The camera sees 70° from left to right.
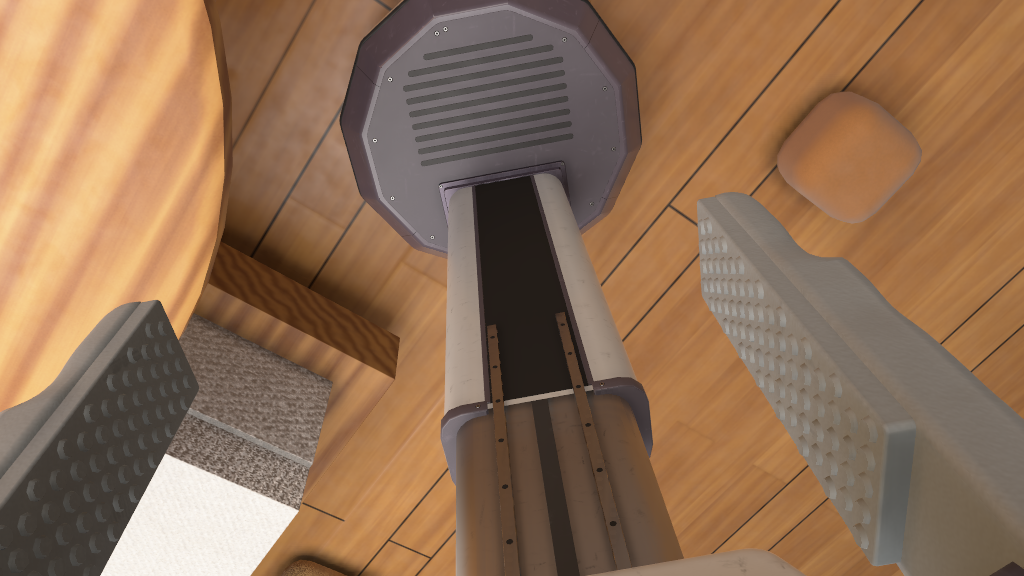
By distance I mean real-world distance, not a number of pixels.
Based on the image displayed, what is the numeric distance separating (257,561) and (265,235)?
0.70 metres

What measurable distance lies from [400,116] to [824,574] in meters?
1.92

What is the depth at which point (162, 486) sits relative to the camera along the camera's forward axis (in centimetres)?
110.7

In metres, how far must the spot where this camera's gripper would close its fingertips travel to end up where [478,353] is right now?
0.67

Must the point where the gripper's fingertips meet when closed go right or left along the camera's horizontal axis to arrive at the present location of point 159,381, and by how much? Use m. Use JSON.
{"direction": "left", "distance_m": 0.051}

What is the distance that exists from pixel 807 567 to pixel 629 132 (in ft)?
5.27

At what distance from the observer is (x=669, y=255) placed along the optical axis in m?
1.69

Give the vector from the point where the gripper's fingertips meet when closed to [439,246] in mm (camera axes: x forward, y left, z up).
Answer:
(1213, 120, 79)

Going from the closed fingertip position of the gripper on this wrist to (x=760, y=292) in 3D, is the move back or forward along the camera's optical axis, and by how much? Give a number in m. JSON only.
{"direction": "back", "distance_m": 0.035}

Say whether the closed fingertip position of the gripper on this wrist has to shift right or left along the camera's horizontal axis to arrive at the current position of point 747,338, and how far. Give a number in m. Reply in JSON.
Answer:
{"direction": "right", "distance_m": 0.054}

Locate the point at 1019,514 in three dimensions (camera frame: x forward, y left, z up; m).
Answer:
(0.065, -0.045, -0.020)

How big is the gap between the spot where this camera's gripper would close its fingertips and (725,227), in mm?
57

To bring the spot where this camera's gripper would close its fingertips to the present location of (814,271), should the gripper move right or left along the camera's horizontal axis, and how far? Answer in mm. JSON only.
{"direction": "right", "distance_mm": 59}

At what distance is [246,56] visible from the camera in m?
1.42

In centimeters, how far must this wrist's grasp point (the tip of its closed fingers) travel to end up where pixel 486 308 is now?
74.8

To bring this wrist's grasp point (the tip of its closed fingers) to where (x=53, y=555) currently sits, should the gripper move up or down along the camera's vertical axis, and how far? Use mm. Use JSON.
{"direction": "down", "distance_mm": 35}

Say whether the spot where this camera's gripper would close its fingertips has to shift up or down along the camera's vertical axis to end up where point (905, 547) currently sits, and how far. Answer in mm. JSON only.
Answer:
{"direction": "down", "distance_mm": 29}

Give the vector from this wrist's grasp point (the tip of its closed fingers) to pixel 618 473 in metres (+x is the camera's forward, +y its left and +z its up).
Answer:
(0.470, -0.105, -0.154)

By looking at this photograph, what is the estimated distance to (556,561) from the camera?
0.54 metres

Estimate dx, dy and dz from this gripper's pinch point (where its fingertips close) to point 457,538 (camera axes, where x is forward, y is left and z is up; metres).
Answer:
(0.456, 0.030, -0.204)
